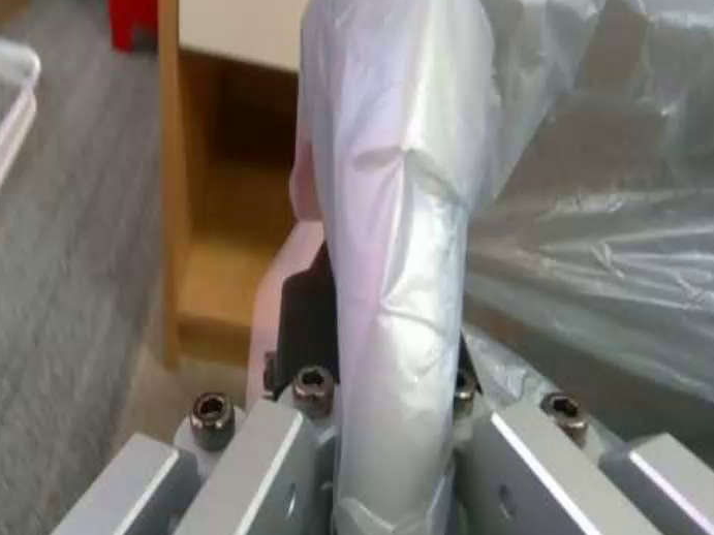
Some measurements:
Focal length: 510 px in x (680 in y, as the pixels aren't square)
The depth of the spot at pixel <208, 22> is 31.7 centimeters.
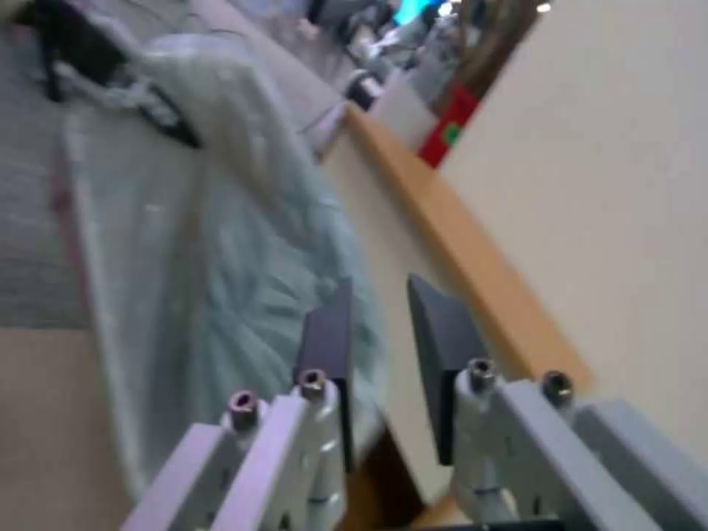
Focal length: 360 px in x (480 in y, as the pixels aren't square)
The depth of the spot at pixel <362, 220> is 51.0 centimeters.
